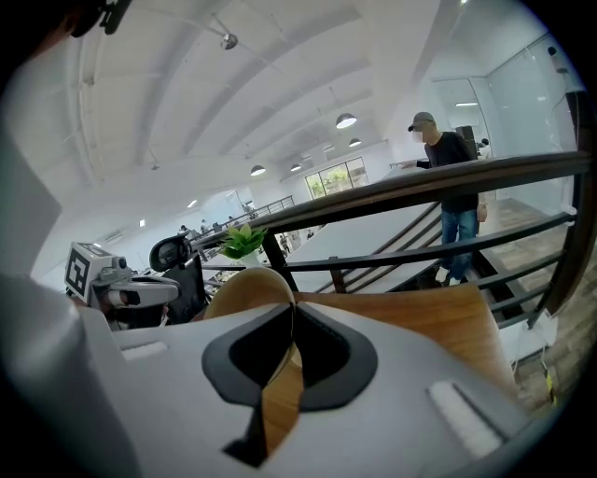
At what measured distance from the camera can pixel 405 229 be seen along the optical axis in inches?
61.66

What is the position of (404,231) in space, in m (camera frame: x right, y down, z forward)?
(1.431, -0.019, 1.577)

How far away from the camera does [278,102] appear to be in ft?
10.36

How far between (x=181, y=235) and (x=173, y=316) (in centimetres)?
43.7

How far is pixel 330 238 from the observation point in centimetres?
221.1

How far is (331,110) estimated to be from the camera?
157.29 inches

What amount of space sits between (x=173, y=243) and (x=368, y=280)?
2.39 m

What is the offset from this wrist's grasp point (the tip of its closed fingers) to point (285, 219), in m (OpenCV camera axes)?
(-0.024, -0.100, 0.380)

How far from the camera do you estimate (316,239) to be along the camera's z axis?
7.723 ft

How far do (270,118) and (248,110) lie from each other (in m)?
0.78

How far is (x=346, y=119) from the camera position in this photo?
2.68 meters

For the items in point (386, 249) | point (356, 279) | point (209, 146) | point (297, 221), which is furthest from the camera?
point (209, 146)

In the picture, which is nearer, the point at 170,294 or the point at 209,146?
the point at 170,294

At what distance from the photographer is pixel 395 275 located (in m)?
1.77

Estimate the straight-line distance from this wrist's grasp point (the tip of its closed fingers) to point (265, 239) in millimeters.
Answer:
503

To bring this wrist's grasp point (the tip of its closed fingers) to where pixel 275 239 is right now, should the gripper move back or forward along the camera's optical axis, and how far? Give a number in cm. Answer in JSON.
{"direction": "forward", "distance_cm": 49.7}

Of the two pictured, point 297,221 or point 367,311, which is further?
point 297,221

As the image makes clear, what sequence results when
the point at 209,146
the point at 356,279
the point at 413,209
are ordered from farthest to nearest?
the point at 209,146 > the point at 356,279 > the point at 413,209

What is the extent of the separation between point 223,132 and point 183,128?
1275mm

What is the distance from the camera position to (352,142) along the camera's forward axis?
5.10 m

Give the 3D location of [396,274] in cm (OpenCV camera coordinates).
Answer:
(149.0, 60.5, 175.8)

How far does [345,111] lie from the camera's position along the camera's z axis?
13.312 feet

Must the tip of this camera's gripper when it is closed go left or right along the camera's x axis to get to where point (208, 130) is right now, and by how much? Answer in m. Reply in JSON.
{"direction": "left", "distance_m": 2.467}

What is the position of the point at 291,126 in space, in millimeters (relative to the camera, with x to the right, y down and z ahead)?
(-121, -3984, 4531)

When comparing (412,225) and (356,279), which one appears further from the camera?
(356,279)

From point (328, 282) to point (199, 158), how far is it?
220.03 inches

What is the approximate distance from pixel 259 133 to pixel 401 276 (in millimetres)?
5629
